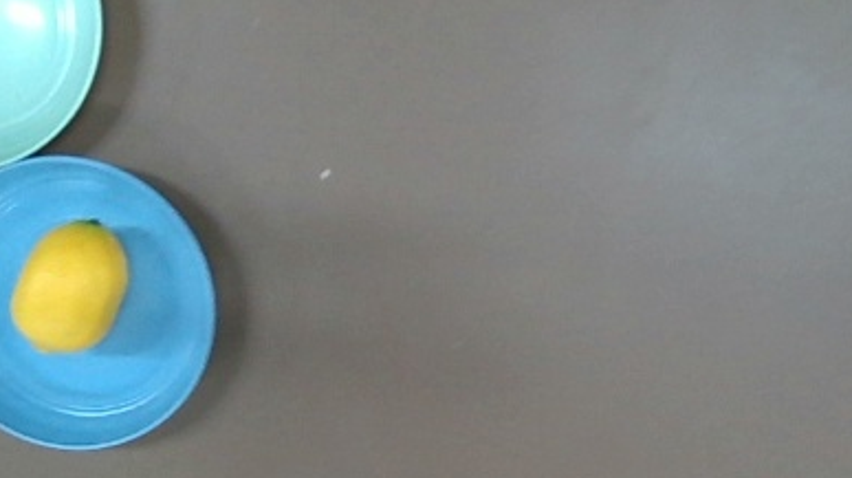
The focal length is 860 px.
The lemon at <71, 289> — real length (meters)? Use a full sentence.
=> From one end to the other, the lemon at <71, 289> is roughly 0.086 meters.
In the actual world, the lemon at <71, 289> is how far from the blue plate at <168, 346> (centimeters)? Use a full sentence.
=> Measured point to point, the lemon at <71, 289> and the blue plate at <168, 346> are 8.0 centimeters apart.
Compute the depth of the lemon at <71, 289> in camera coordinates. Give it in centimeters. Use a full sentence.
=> The depth of the lemon at <71, 289> is 52.3 centimeters.
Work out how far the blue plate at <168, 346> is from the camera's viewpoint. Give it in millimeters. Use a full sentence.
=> The blue plate at <168, 346> is at a depth of 582 millimeters.
